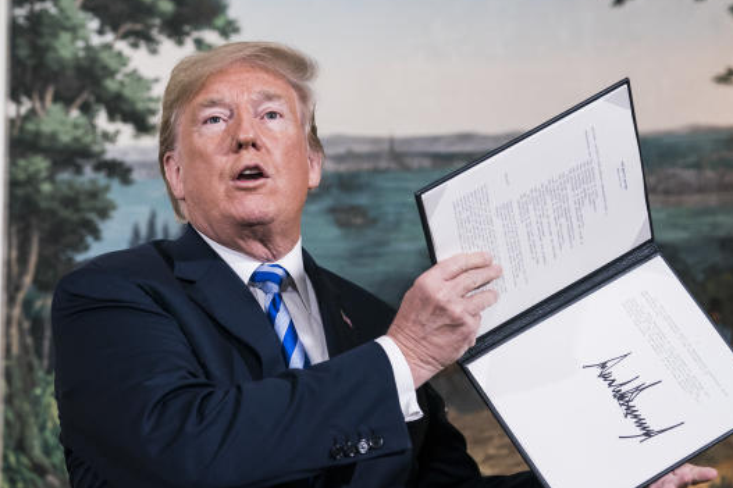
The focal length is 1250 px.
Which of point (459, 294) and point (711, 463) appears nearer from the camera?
point (459, 294)

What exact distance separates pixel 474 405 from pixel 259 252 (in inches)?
91.0

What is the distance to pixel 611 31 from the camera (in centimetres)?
457

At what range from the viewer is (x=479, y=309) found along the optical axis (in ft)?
4.97

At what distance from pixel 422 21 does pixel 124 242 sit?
134cm

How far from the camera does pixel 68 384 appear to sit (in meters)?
1.60

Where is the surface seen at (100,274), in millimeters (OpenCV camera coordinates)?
(-372, 43, 1727)

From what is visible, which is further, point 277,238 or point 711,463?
point 711,463

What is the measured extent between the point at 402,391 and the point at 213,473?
26cm

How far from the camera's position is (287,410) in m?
1.41

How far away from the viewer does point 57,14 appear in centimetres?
430

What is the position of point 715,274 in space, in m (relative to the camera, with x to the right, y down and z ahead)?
(1.20, 0.11, 4.40)

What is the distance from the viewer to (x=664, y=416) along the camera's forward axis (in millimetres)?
1499

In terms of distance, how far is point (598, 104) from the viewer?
1503 mm

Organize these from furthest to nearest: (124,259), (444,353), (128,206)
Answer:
(128,206) → (124,259) → (444,353)

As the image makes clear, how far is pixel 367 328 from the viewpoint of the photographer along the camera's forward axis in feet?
6.75

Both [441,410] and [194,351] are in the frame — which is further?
[441,410]

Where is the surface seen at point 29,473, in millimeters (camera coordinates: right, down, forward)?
(-1113, 759, 4045)

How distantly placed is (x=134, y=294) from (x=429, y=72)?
2944mm

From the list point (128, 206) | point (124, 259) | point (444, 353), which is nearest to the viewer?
point (444, 353)

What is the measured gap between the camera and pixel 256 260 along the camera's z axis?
6.63 feet

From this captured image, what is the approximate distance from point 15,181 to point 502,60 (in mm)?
1772

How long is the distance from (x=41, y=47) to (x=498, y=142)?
5.32 ft
